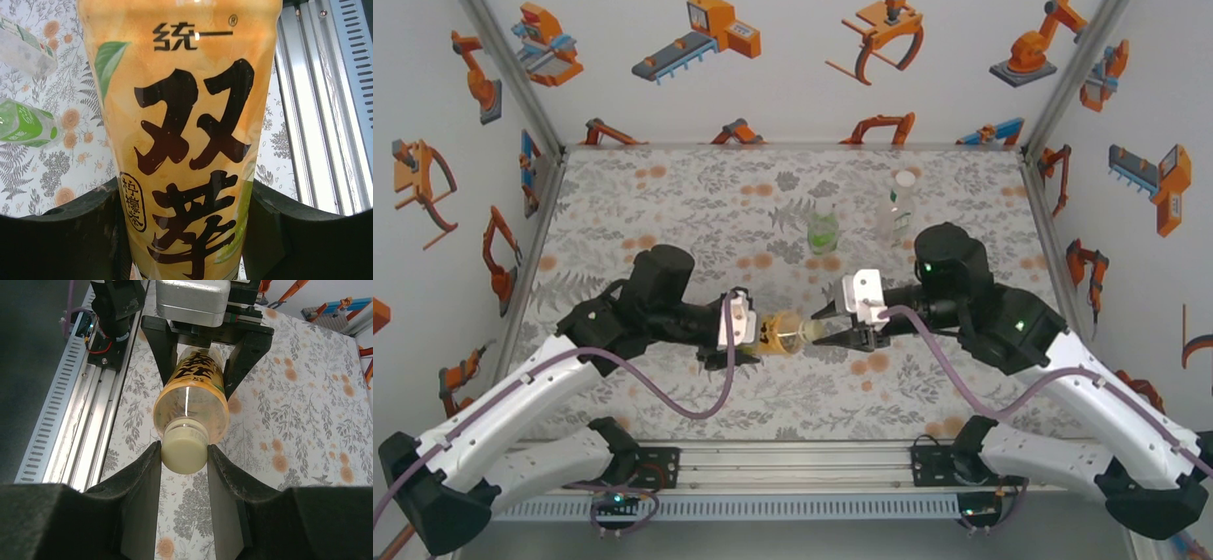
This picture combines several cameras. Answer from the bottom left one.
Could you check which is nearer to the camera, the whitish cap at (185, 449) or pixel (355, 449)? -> The whitish cap at (185, 449)
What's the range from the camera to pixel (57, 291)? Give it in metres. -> 0.523 m
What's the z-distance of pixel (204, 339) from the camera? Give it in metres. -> 0.230 m
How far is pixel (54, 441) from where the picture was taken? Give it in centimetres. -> 41.4 cm
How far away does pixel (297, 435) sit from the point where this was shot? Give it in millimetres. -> 571 mm
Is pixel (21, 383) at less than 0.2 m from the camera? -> No
